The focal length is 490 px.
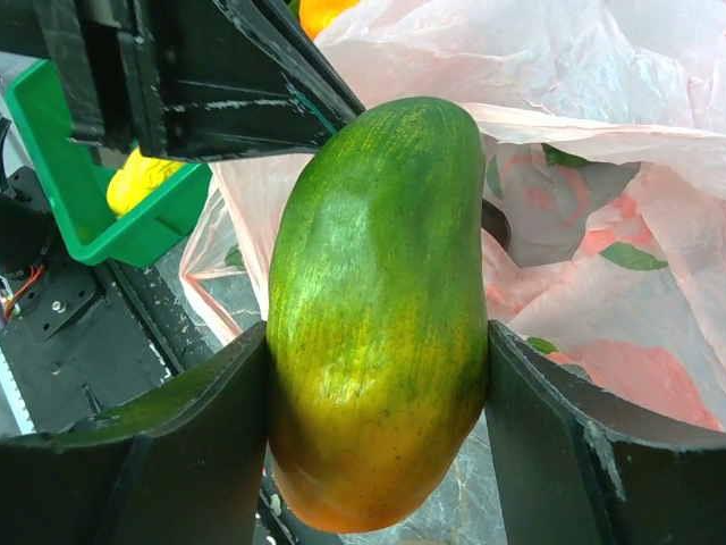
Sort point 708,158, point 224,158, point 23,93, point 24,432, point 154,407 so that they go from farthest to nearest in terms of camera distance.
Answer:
point 23,93 > point 24,432 > point 224,158 > point 708,158 > point 154,407

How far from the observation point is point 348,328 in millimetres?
109

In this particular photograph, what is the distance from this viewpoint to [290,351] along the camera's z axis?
0.114m

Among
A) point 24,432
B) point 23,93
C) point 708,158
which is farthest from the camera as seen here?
point 23,93

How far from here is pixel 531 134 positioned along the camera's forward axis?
0.614 ft

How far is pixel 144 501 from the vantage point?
6.5 cm

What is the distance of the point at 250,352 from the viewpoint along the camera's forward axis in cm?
11.6

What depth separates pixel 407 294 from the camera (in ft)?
0.365

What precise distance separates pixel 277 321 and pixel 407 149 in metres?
0.052

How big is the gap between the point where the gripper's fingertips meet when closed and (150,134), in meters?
0.107

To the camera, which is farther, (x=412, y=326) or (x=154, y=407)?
(x=412, y=326)

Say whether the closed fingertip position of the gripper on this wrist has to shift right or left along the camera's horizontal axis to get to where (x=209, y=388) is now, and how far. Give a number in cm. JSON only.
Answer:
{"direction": "left", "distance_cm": 3.4}

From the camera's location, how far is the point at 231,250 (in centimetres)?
30.8

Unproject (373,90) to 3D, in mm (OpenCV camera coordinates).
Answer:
(6, -90, 241)

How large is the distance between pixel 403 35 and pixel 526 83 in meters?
0.068

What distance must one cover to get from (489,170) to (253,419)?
0.284 metres

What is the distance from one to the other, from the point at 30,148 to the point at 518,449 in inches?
18.97

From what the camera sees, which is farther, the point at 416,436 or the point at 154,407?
the point at 416,436

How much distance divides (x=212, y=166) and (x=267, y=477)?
20.6cm

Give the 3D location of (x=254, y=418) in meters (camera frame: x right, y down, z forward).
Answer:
(-0.026, 0.035, 0.117)

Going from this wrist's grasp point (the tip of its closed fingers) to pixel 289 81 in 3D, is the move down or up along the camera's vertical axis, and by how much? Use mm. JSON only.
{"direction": "up", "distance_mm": 85}

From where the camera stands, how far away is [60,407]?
397 mm

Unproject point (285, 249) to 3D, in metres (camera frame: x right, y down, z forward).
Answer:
(-0.019, -0.006, 0.123)

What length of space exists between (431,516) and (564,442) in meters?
0.240

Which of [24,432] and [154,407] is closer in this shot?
[154,407]

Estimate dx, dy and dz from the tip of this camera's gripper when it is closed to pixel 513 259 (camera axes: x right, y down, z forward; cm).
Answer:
(8.7, -2.6, 14.8)

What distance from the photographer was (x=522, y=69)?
0.213 m
